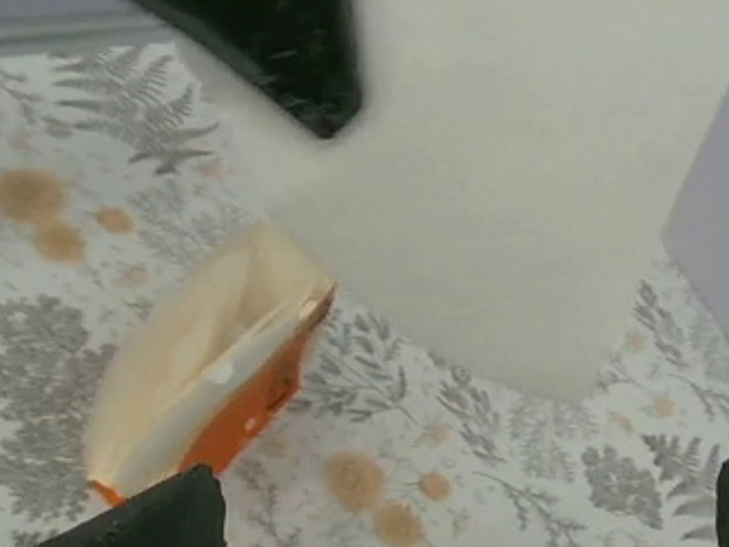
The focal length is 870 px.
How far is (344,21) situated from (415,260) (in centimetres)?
5.5

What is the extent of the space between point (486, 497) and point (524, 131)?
0.428 m

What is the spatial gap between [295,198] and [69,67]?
54.1cm

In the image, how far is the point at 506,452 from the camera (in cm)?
58.3

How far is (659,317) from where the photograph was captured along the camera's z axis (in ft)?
2.292

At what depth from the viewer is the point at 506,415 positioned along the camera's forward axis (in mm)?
602

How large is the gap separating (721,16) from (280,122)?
0.279 feet

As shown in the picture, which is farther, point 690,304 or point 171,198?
point 690,304

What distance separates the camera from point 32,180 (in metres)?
0.607

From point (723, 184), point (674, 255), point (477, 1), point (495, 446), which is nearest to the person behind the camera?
point (477, 1)

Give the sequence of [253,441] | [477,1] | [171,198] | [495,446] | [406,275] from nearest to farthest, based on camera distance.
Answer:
1. [477,1]
2. [406,275]
3. [253,441]
4. [495,446]
5. [171,198]

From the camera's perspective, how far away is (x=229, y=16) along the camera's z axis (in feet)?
0.518

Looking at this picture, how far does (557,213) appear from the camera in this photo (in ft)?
0.596

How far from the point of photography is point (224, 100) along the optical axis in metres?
0.175

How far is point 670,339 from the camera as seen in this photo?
0.688 meters

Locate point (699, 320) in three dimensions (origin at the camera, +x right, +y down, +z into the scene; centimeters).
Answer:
(28.4, 3.8, 71.1)

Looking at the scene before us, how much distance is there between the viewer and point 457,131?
17.3 centimetres

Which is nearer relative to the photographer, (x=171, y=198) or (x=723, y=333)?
(x=171, y=198)

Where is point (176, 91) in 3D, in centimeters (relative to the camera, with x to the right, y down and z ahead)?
(-13.7, -13.3, 68.8)

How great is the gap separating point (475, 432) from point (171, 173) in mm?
280

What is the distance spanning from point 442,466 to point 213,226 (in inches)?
9.01

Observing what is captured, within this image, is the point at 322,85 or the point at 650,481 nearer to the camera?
the point at 322,85

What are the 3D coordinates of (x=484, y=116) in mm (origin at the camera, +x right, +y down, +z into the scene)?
(23, -30, 171)
